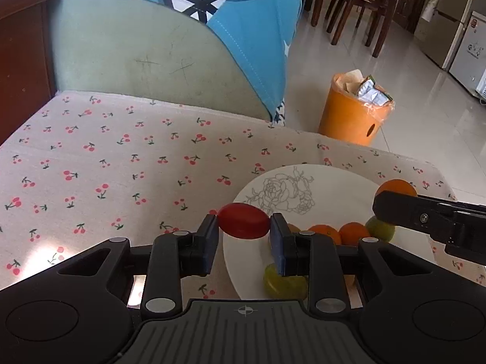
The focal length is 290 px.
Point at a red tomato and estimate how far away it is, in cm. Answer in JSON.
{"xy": [245, 221], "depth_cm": 13.8}
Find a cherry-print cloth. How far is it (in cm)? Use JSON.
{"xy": [97, 167], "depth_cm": 27.0}
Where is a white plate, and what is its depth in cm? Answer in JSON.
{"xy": [312, 195], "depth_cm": 29.4}
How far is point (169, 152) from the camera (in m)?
0.310
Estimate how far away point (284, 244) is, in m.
0.106
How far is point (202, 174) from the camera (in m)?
0.297
